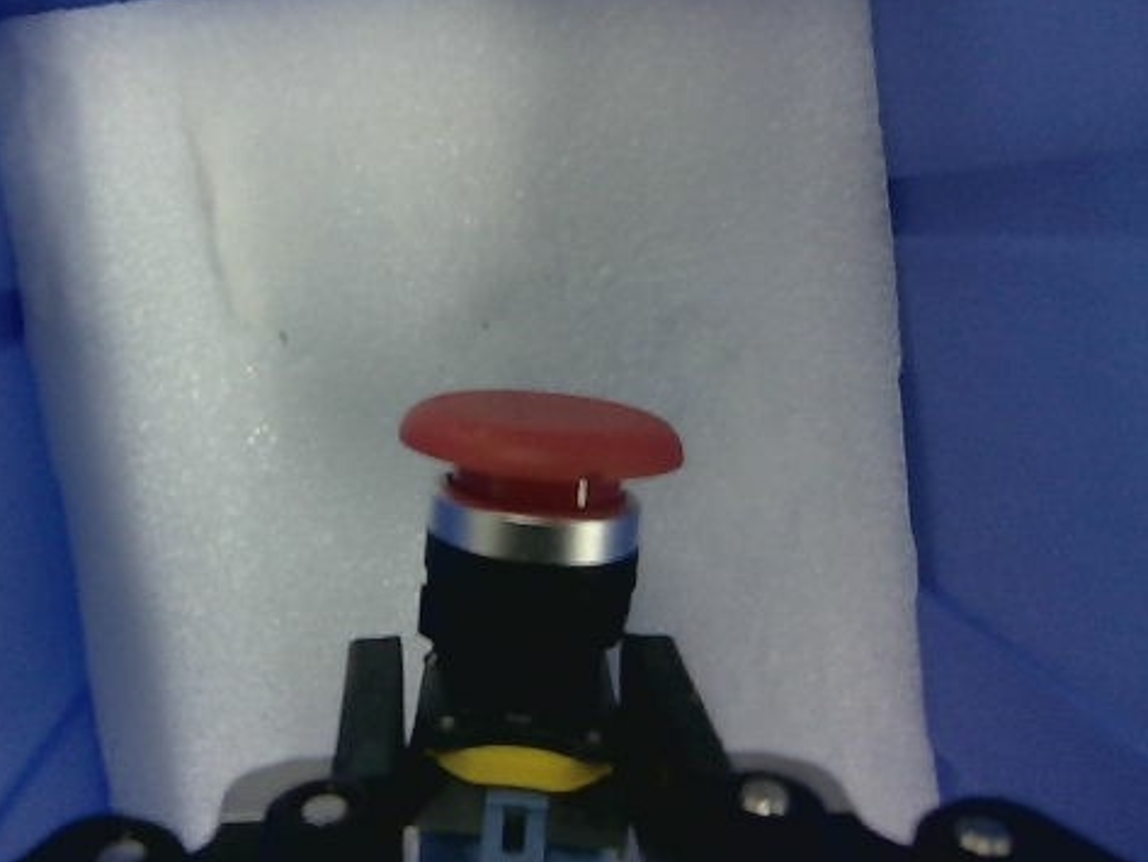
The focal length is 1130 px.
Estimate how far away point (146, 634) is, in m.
0.24
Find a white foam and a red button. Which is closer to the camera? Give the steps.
White foam: at (309, 205), depth ≈ 22.8 cm
Red button: at (537, 452), depth ≈ 14.4 cm
Depths: 14.4 < 22.8
Closer: red button
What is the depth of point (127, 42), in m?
0.22
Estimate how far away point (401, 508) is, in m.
0.23
